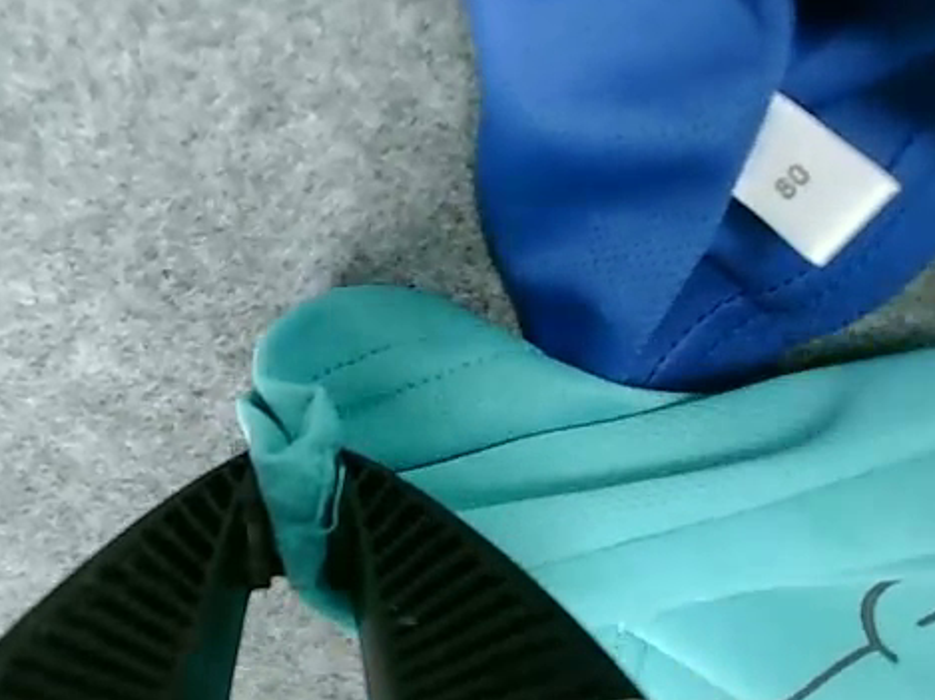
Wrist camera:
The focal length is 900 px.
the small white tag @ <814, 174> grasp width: 1.7 cm
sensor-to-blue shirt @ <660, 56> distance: 11.3 cm
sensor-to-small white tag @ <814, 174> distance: 11.5 cm
